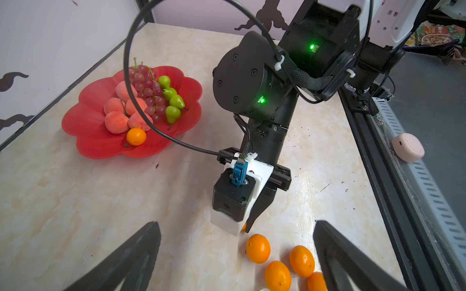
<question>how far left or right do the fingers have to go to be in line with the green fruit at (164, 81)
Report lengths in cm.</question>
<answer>Estimate: 16.4 cm left.</answer>
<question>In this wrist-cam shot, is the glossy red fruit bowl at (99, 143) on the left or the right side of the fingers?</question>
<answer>Left, judging by the image.</answer>
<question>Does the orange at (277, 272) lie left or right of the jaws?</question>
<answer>right</answer>
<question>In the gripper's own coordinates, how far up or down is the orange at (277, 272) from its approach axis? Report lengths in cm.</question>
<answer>Shift 14.7 cm down.</answer>
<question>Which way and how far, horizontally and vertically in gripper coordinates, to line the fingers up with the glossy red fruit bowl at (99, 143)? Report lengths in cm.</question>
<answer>It's 24.4 cm left and 5.4 cm down.</answer>
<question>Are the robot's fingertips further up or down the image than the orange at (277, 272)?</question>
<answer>In the image, the robot's fingertips appear further up.</answer>
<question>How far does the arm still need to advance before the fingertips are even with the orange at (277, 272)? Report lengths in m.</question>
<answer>Roughly 0.051 m ahead of the tips.</answer>
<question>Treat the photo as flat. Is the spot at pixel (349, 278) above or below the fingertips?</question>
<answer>In the photo, the spot at pixel (349, 278) is below the fingertips.</answer>
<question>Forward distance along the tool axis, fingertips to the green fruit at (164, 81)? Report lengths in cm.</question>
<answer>About 34.0 cm, forward only.</answer>
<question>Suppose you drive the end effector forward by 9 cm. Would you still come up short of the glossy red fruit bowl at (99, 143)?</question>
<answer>yes</answer>
